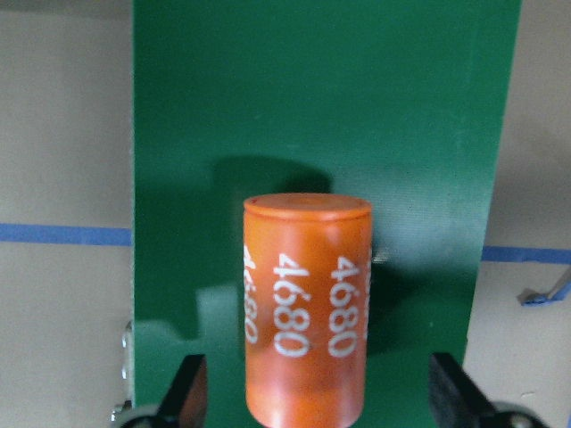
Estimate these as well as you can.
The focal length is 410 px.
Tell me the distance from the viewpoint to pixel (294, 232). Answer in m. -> around 0.131 m
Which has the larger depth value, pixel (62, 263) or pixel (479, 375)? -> pixel (479, 375)
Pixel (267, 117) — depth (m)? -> around 0.158 m
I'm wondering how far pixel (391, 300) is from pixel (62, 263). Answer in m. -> around 0.180 m
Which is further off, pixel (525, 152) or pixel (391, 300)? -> pixel (525, 152)
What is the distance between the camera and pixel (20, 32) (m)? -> around 0.207 m
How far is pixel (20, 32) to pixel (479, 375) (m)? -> around 0.347 m
